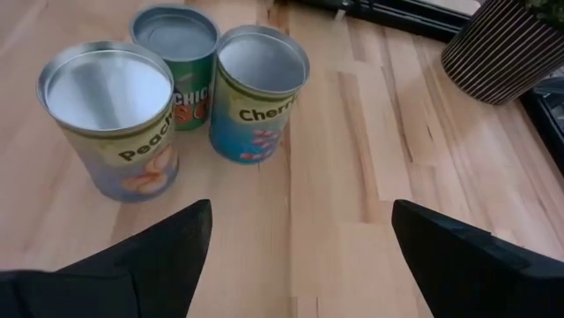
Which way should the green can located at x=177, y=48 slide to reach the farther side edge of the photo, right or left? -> right
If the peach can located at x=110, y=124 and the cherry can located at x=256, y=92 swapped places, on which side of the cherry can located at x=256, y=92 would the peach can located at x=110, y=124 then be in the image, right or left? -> right
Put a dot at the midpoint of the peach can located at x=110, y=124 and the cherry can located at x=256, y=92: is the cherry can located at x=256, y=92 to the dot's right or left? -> right
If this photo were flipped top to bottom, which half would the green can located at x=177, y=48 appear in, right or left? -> left
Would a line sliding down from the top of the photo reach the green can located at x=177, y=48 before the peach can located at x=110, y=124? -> yes
